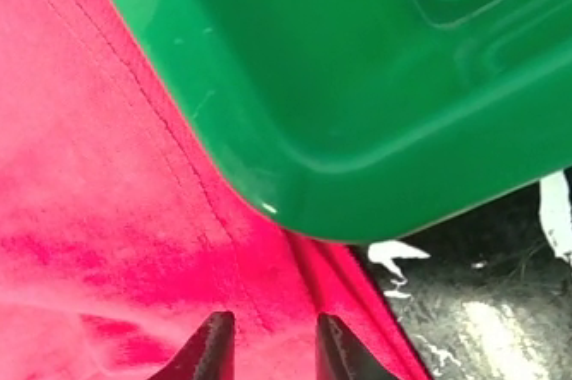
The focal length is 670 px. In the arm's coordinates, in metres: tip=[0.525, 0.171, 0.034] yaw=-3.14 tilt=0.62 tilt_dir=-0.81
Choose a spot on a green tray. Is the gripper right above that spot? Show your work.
Green tray: at (398, 21)
Spot straight below the gripper: (304, 297)
Error right in the picture ≈ 0.022 m
Error up in the picture ≈ 0.066 m
Picture right, in the arm's axes = (cos(yaw), sin(yaw)) = (cos(-3.14), sin(-3.14)) = (-1.000, -0.002)
Picture up, in the arm's axes = (-sin(yaw), cos(yaw)) = (0.002, -1.000)
Move = error right × picture right + error up × picture up = 0.022 × (-1.000, -0.002) + 0.066 × (0.002, -1.000) = (-0.022, -0.066) m
Goal = tip + move = (0.525, 0.171) + (-0.022, -0.066) = (0.503, 0.105) m
Length of the move = √((-0.022)² + (-0.066)²) = 0.070 m
Lined up (within 0.02 m)? 0.070 ≥ 0.02, so no
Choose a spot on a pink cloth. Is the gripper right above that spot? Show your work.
Pink cloth: at (31, 231)
Spot straight below the gripper: (304, 297)
Error right in the picture ≈ -0.082 m
Error up in the picture ≈ 0.004 m
Picture right, in the arm's axes = (cos(yaw), sin(yaw)) = (cos(-3.14), sin(-3.14)) = (-1.000, -0.002)
Picture up, in the arm's axes = (-sin(yaw), cos(yaw)) = (0.002, -1.000)
Move = error right × picture right + error up × picture up = -0.082 × (-1.000, -0.002) + 0.004 × (0.002, -1.000) = (0.082, -0.004) m
Goal = tip + move = (0.525, 0.171) + (0.082, -0.004) = (0.607, 0.167) m
Length of the move = √(0.082² + (-0.004)²) = 0.082 m
Lined up (within 0.02 m)? 0.082 ≥ 0.02, so no
